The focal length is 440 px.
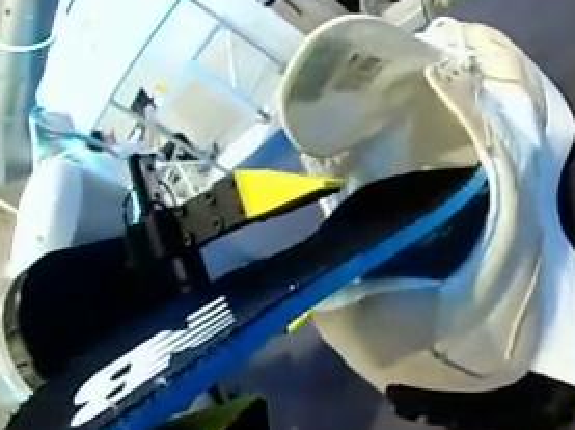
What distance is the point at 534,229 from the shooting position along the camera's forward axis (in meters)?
0.16

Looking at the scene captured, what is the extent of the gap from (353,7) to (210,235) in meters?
2.57

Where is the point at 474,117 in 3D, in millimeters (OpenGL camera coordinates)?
(74, 41, -163)

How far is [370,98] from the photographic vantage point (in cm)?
21.1

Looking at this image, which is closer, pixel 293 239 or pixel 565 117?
pixel 565 117

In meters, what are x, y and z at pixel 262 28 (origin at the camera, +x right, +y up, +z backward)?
(-0.267, 1.417, -3.192)

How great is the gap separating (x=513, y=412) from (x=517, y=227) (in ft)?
0.30

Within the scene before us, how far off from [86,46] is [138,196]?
2062 mm

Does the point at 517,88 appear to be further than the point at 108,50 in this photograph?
No

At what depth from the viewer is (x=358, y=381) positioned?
28.7 cm

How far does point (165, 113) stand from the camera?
380.6 cm

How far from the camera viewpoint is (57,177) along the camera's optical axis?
30.7 centimetres

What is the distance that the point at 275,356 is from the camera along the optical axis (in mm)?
397

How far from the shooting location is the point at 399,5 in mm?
2198

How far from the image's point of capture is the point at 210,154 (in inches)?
159.64

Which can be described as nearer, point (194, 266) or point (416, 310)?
point (416, 310)

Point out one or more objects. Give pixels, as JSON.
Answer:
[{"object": "insole", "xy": [214, 331]}]

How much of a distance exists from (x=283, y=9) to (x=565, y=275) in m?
3.13
